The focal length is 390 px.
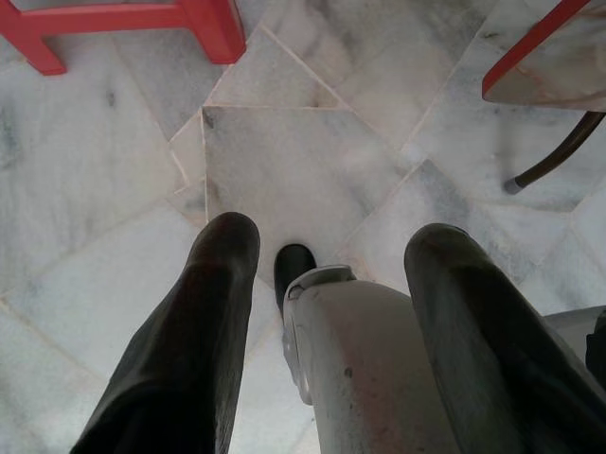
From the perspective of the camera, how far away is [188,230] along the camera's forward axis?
63.0cm

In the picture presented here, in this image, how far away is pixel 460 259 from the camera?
0.082 metres

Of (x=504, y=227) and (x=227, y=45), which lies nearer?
(x=227, y=45)

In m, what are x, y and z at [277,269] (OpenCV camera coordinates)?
(-0.044, 0.067, 0.629)

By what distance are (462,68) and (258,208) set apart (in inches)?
16.77

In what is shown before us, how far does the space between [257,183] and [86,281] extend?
31.8cm

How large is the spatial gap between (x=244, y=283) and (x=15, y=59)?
75.0 centimetres

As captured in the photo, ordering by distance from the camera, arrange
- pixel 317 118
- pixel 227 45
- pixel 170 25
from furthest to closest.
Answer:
pixel 317 118 > pixel 227 45 > pixel 170 25

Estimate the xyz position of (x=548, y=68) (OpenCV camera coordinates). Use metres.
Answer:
(0.200, -0.132, 0.315)

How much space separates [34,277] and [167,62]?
408mm

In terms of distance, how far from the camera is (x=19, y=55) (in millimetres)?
618

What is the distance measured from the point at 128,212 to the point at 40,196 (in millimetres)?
143

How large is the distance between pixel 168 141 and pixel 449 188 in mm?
476

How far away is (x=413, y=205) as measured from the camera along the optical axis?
654 mm

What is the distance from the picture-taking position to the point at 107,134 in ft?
2.048

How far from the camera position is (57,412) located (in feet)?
2.030

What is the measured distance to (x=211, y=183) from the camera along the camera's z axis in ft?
2.076

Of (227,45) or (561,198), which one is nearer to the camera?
(227,45)

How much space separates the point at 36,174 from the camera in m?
0.619

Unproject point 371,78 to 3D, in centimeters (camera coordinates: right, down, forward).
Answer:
(11.2, -25.3, 65.1)

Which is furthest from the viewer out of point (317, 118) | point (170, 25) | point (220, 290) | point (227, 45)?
point (317, 118)

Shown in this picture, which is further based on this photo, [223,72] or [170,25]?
[223,72]

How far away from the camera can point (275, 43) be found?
64.2 centimetres
